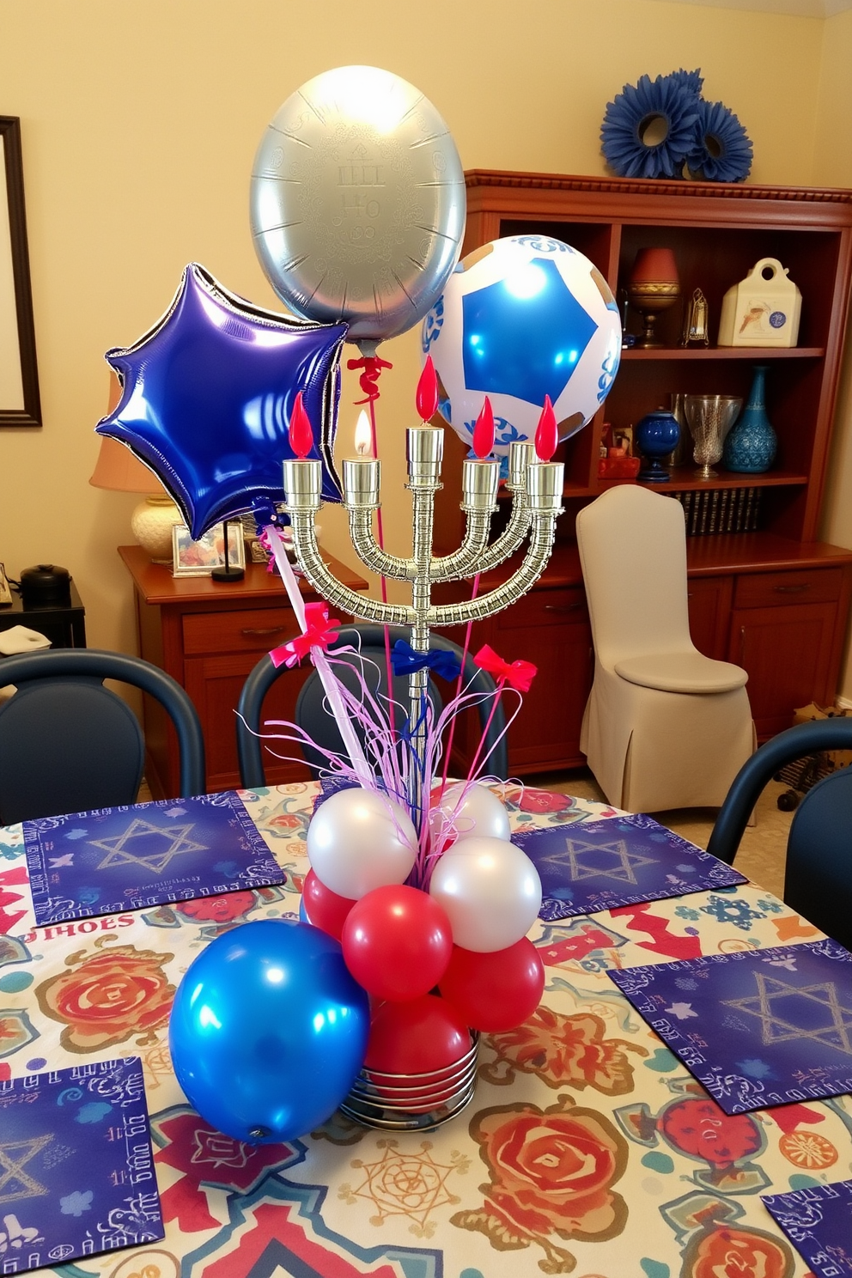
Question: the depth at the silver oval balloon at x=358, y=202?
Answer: 208 cm

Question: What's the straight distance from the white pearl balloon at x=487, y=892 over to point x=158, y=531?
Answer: 296 cm

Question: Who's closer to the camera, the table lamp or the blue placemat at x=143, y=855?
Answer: the blue placemat

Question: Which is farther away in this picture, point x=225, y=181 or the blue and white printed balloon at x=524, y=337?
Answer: point x=225, y=181

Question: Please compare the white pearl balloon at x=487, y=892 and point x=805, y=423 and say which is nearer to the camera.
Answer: the white pearl balloon at x=487, y=892

